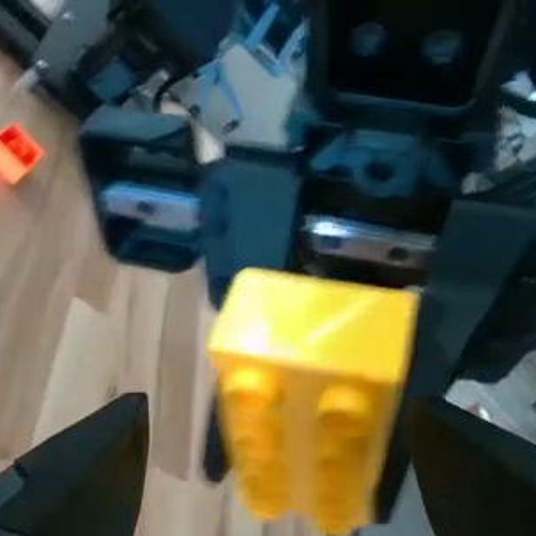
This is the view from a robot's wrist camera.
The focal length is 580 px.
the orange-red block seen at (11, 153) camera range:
41.6 centimeters
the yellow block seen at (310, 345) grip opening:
3.5 centimeters
